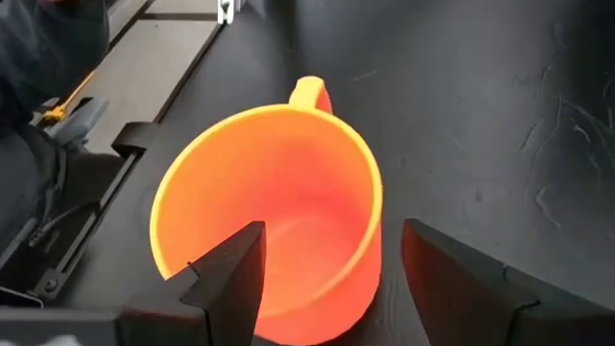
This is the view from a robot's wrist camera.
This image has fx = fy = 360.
<question>Find the cup and give the pixel. Don't guess: give "can't see it" if it isn't shown.</question>
<answer>(330, 238)</answer>
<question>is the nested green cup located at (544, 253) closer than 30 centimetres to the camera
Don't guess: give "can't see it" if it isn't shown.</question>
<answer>can't see it</answer>
